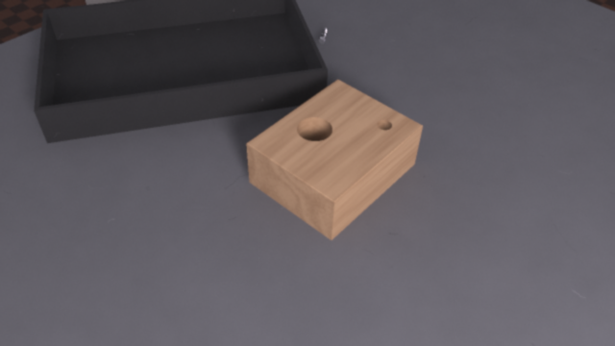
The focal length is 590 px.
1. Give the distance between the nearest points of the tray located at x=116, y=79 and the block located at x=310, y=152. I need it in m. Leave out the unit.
0.022
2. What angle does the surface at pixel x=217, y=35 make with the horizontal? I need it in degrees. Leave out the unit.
0
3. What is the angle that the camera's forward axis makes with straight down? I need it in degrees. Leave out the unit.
44
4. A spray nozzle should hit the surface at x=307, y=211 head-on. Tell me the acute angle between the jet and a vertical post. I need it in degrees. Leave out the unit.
90
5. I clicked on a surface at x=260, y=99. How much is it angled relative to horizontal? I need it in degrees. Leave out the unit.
90
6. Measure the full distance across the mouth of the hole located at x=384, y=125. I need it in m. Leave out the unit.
0.011
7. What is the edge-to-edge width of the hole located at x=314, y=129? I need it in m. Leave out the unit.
0.027
